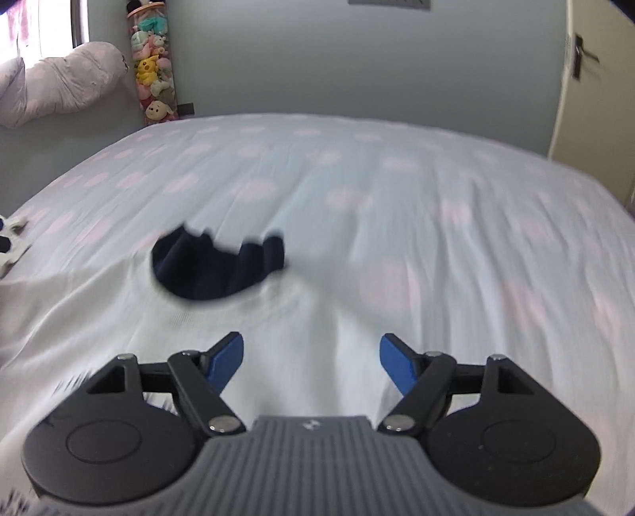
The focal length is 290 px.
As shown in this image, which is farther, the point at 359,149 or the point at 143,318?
the point at 359,149

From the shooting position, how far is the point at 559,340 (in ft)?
0.713

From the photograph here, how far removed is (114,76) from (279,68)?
3.334ft

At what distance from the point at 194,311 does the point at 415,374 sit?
23.4 centimetres

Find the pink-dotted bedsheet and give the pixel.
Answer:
(397, 191)

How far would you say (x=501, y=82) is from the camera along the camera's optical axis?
112.4cm

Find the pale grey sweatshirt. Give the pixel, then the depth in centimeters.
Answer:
(131, 318), 25.8 centimeters

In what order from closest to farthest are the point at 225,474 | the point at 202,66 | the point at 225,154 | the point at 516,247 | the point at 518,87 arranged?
1. the point at 225,474
2. the point at 516,247
3. the point at 225,154
4. the point at 518,87
5. the point at 202,66

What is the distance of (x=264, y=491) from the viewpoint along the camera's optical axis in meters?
0.037

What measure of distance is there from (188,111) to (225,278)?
202.6 cm

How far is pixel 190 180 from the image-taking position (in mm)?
500

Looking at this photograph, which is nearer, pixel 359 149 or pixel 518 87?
pixel 359 149

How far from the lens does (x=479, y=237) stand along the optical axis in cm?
35.2

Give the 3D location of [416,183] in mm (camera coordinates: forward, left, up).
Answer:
(472, -177, 135)

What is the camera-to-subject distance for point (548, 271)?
29.3 cm

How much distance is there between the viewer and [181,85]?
1.643 m

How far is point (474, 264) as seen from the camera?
0.311m

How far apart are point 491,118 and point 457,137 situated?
2.949 ft

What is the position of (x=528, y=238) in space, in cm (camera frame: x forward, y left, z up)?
(34.8, -31.6, 3.6)
